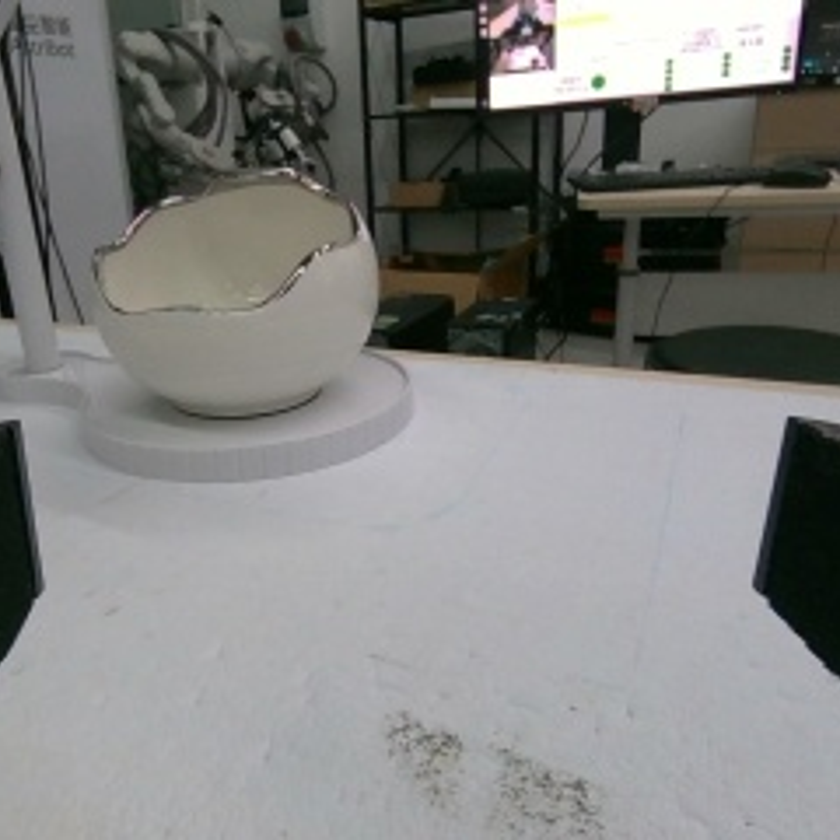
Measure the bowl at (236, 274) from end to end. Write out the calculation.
True span ≈ 12.6 cm
Edge pixels: (99, 294), (376, 294)
Apparent span = 376 - 99 = 277 px
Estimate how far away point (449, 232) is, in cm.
319.0
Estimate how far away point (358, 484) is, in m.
0.308
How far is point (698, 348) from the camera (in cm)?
107.4
